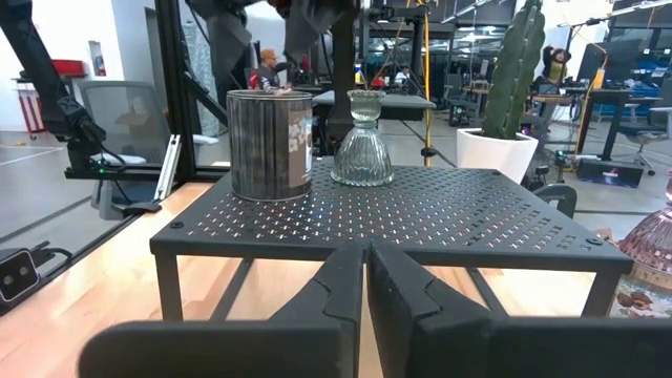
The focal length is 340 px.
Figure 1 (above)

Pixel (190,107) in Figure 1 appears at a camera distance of 29 inches.
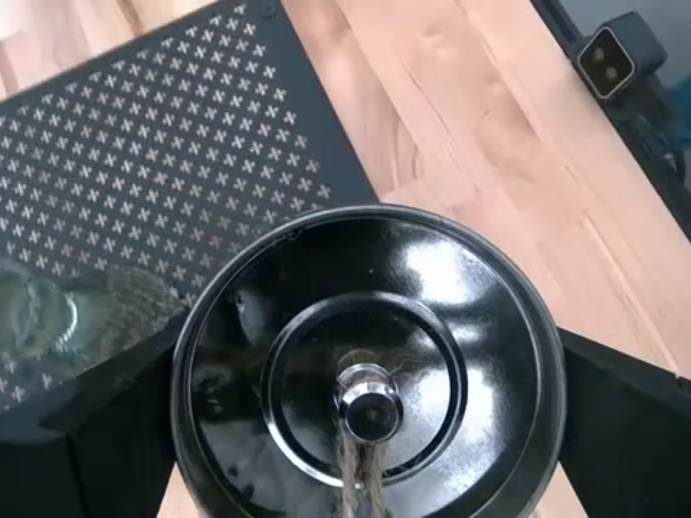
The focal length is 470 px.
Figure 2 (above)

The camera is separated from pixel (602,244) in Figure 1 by 9 inches.
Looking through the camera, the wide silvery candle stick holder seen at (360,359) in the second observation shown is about 3 inches away.
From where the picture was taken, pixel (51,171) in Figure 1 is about 141 inches away.
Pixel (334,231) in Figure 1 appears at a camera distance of 10 inches.
